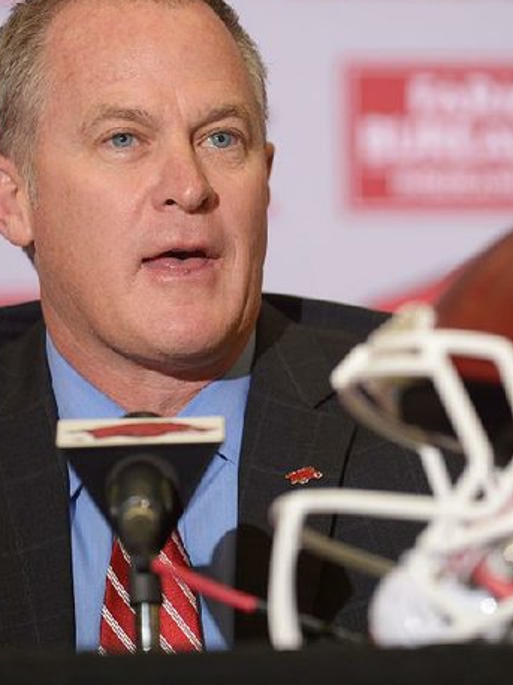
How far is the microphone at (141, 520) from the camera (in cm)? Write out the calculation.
Edge pixels: (143, 413), (144, 651)
True size parallel to the image plane ≈ 13.5 cm
Apparent size = √((144 − 143)² + (651 − 413)²) = 238 px
Focal length ≈ 7110 px
Depth = focal length × true size / apparent size = 7110 × 13.5 / 238 = 403.3 cm
